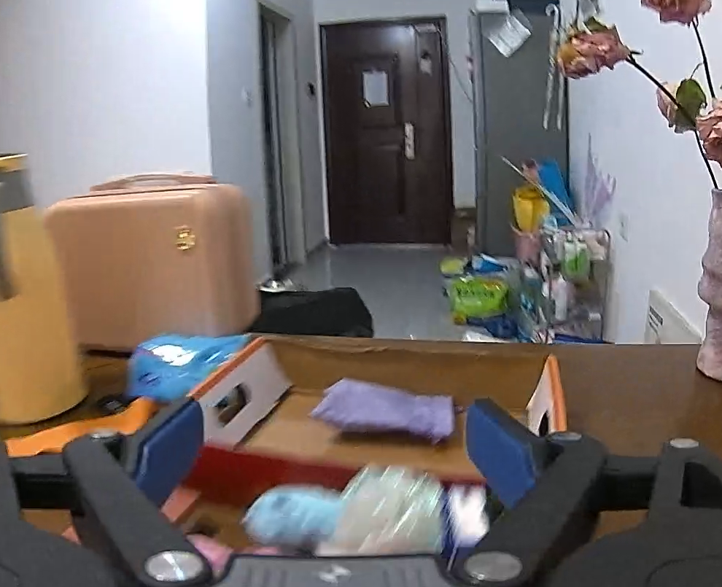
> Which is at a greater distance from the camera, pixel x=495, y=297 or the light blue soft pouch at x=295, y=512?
The more distant is pixel x=495, y=297.
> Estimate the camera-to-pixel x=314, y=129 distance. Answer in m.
Roughly 4.67 m.
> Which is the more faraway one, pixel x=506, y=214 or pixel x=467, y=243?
Pixel x=467, y=243, by depth.
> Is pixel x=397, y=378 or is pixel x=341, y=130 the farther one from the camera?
Pixel x=341, y=130.
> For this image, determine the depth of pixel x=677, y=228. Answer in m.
I'd say 1.31 m.
